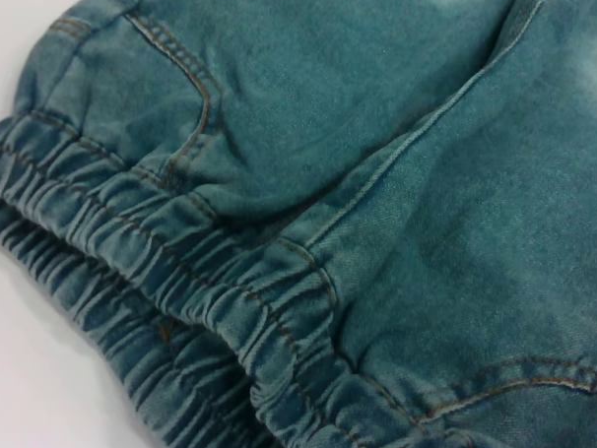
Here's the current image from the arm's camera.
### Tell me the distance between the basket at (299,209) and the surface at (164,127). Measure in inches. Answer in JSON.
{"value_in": null}

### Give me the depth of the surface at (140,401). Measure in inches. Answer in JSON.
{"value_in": 8.0}

